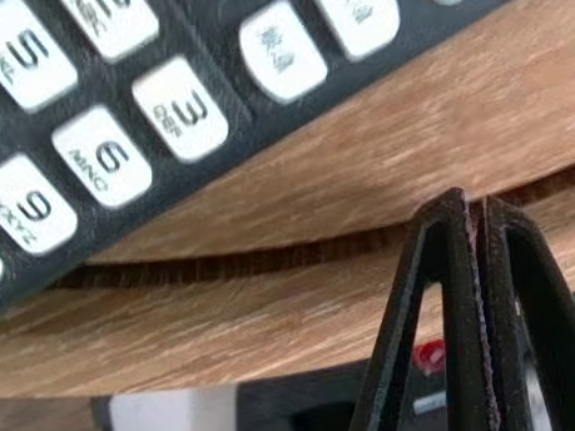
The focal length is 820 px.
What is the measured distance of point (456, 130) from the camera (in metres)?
0.122

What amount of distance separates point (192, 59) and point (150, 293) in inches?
1.66

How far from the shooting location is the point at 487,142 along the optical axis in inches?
4.87

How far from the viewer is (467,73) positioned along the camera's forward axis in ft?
0.383

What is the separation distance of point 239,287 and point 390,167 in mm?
30

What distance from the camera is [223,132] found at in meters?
0.104

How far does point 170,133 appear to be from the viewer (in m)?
0.103

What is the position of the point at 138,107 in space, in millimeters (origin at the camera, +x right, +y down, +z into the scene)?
(-17, -13, 101)

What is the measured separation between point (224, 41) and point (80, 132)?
0.020 metres

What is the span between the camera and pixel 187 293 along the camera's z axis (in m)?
0.127

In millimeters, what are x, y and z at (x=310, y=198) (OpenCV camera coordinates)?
(4, -2, 125)

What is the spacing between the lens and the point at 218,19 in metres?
0.097

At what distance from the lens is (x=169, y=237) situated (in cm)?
12.4

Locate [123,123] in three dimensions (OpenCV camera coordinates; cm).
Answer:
(-1.9, -1.1, 10.1)

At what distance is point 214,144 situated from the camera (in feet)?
0.343
